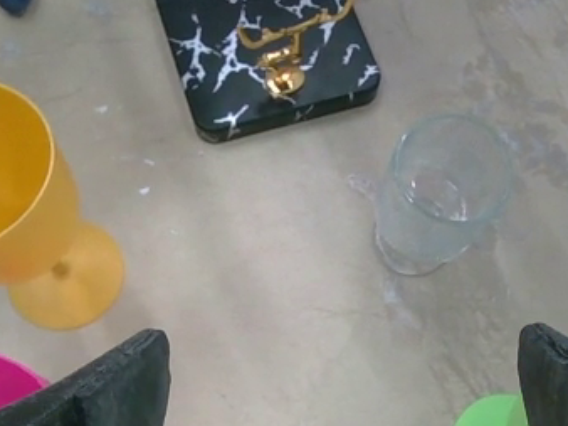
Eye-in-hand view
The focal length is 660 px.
How far is the spot at pixel (x=427, y=398) from me, looking through this camera?
(a) 70.6 in
(b) 16.5 in
(c) 34.2 in
(d) 8.0 in
Answer: (b) 16.5 in
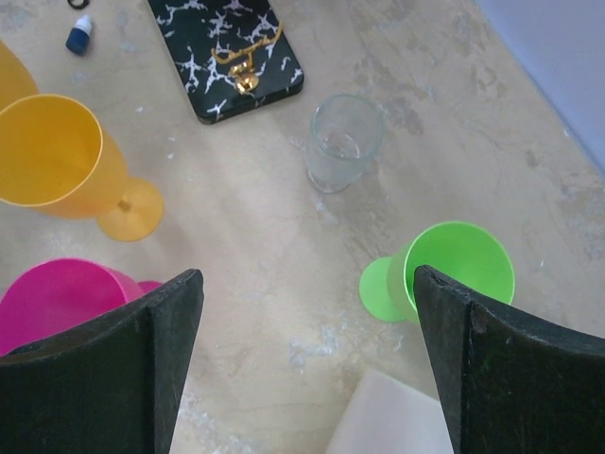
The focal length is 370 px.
How far is the spot at pixel (x=322, y=112) from me, looking through this camera?
(a) 14.0 in
(b) 30.8 in
Answer: (a) 14.0 in
